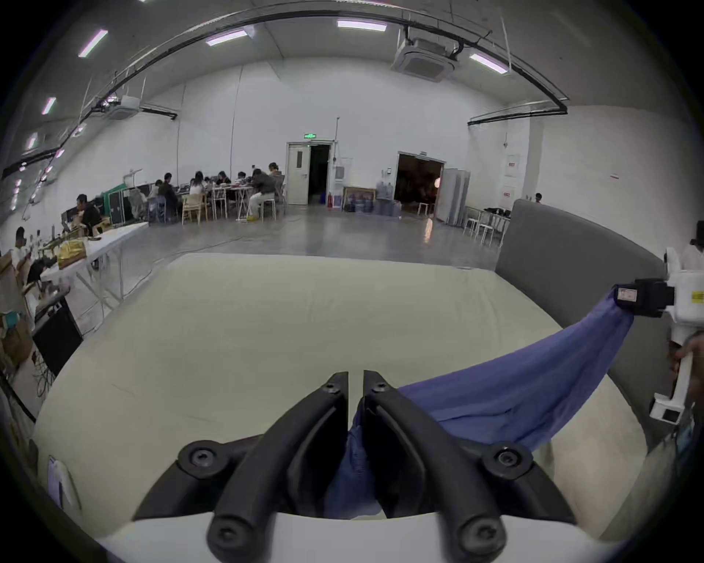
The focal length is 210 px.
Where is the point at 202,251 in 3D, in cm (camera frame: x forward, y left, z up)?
(235.6, 204.5, 41.6)

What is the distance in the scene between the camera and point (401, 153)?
5.807 metres

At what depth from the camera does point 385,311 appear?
2.320 ft

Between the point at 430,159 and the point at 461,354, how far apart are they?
7293 millimetres

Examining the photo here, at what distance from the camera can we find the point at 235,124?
191.43 inches

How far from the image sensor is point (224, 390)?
36.3 cm

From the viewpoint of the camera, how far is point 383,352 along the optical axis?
1.740 feet

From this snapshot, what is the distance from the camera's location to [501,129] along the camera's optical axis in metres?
5.146

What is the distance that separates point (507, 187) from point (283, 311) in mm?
8610

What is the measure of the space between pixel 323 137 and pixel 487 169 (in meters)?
5.964

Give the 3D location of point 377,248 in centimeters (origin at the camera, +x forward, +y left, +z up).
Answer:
(308.4, -37.0, 50.1)

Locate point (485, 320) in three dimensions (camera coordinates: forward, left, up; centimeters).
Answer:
(68.8, -50.8, -14.6)

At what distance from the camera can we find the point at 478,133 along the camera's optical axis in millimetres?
5344

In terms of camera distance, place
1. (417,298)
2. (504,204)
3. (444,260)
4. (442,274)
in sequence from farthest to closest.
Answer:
(504,204)
(444,260)
(442,274)
(417,298)

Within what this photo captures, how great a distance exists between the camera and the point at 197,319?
1.796ft

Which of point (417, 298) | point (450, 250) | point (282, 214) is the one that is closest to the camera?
point (417, 298)

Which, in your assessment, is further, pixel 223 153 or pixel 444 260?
pixel 223 153

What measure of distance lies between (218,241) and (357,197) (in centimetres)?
433.8

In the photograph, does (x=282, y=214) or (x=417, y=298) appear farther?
(x=282, y=214)

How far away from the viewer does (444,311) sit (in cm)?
73.1

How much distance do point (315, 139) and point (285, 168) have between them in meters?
1.338

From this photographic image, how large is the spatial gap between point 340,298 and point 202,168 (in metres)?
8.076

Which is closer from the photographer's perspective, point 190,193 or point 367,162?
point 190,193
